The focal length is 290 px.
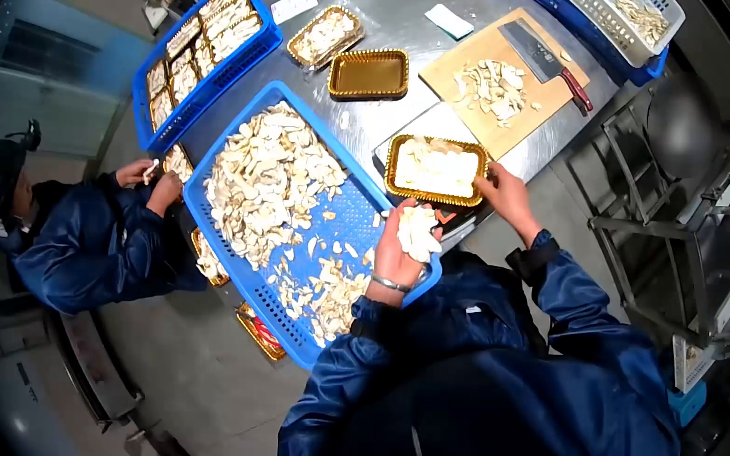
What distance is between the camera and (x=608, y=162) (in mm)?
1073

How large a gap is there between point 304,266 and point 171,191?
17.37 inches

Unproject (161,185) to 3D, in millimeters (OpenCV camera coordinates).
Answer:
(-569, -110, 651)

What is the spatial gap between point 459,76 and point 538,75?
7.95 inches

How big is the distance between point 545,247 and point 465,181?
20.4 cm

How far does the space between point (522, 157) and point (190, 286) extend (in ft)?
3.20

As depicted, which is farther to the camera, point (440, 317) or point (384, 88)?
point (384, 88)

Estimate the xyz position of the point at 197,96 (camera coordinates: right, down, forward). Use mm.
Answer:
(-501, -377, 677)

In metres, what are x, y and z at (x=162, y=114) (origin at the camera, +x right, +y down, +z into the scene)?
(-0.680, -0.362, 0.727)

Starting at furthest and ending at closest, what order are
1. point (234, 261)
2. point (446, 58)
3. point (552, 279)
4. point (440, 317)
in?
point (234, 261), point (446, 58), point (440, 317), point (552, 279)

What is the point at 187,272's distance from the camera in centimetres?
73.8

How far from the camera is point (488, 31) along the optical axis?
546mm

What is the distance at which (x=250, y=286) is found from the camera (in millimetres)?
663

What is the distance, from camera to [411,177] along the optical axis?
0.53 m

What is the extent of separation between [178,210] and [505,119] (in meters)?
0.93

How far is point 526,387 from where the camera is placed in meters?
0.19

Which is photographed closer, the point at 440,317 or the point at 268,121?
the point at 440,317

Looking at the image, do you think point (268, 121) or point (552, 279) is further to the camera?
point (268, 121)

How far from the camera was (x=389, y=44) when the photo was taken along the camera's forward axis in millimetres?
624

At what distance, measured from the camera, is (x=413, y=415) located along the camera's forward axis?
0.21 m

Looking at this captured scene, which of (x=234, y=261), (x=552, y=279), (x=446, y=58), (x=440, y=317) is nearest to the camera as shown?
(x=552, y=279)

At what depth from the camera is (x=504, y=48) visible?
53.9 centimetres

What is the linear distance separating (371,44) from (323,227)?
0.48m
